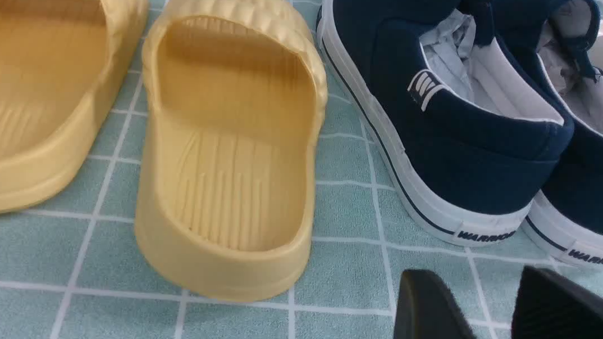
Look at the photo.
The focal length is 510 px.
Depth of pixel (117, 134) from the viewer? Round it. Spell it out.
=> Eleven inches
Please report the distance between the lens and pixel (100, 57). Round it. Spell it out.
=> Twelve inches
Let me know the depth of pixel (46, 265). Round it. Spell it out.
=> Nine inches
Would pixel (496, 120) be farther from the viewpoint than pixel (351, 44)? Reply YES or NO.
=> NO
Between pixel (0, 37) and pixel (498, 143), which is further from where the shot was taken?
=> Pixel (0, 37)
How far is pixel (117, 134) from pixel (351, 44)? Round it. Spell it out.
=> Six inches
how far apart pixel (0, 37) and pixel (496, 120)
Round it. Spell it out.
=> Eleven inches
